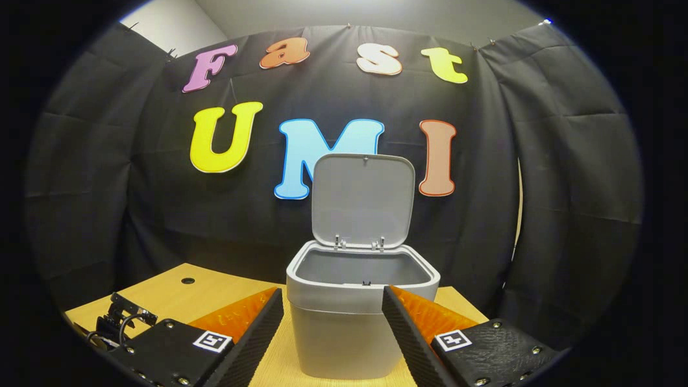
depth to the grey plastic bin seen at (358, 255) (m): 0.398
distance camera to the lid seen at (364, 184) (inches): 14.6
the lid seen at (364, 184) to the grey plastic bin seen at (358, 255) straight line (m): 0.160
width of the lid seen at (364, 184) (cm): 19.0
